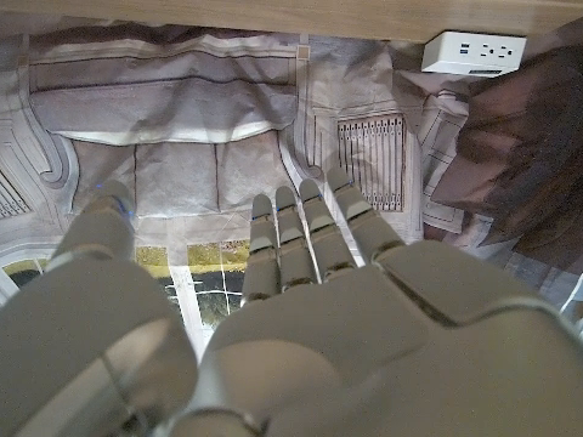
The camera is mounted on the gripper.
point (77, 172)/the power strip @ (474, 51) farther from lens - point (77, 172)
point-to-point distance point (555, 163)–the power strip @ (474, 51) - 11 inches
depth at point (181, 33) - 22 inches
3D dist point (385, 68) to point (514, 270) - 19 inches
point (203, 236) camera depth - 24 inches
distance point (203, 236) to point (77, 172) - 13 inches
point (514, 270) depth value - 24 inches
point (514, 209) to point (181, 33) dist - 31 inches
